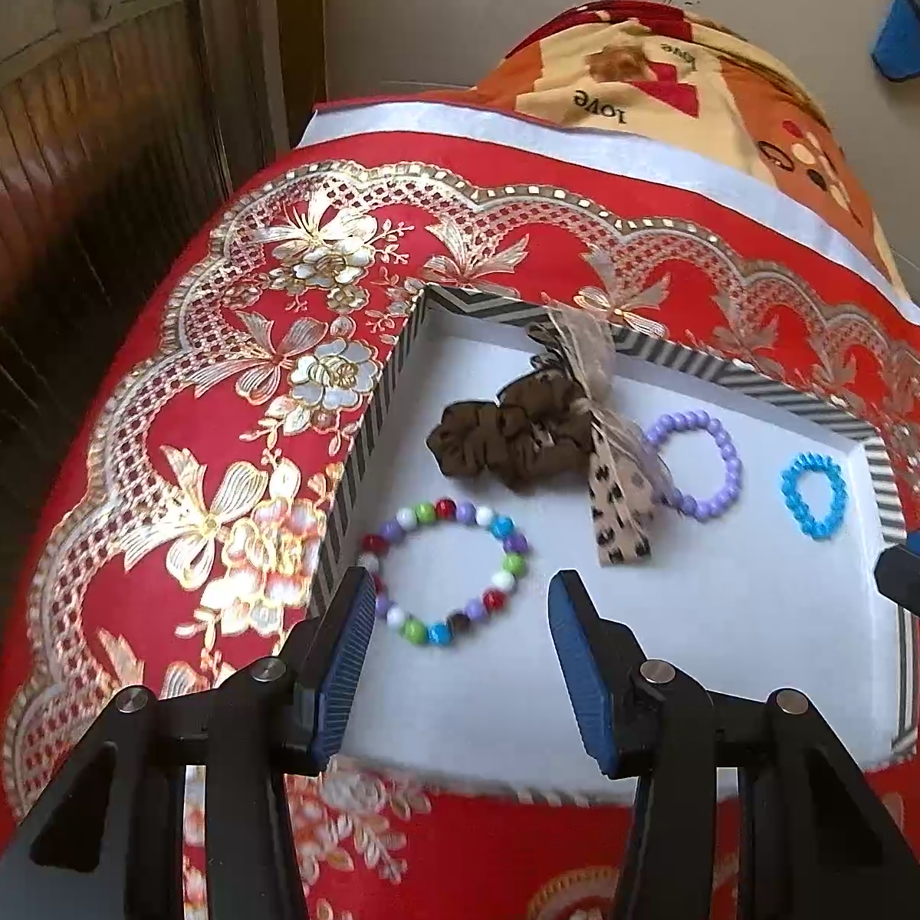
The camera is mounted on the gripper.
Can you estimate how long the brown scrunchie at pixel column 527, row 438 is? 7.6 centimeters, roughly.
